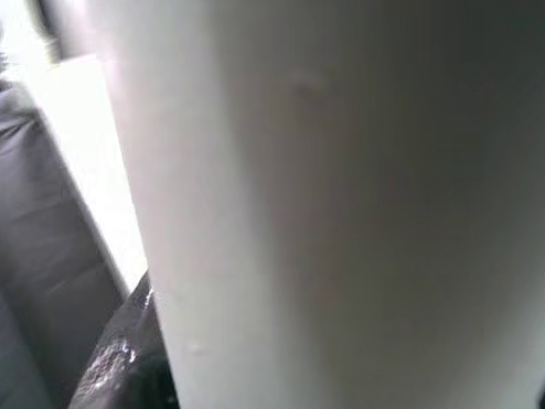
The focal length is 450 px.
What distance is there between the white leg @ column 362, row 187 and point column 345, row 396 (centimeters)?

3.1 centimeters

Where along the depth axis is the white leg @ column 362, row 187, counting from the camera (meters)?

0.048 meters

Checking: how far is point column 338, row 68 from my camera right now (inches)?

1.8 inches

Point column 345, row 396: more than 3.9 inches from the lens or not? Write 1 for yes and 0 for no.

0

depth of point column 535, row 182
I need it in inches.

1.9 inches

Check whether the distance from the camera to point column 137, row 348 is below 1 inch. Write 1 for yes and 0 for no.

0

